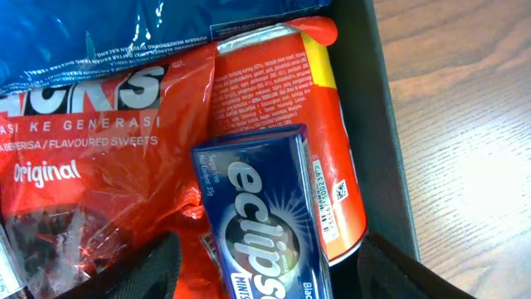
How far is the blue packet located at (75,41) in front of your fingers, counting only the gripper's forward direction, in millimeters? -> Approximately 17 millimeters.
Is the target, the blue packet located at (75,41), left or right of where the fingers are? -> Left.
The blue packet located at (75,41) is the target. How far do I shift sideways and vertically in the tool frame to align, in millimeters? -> Left 58 millimeters, up 66 millimeters.
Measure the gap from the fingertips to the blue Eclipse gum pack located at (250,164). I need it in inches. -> Approximately 1.3 inches.
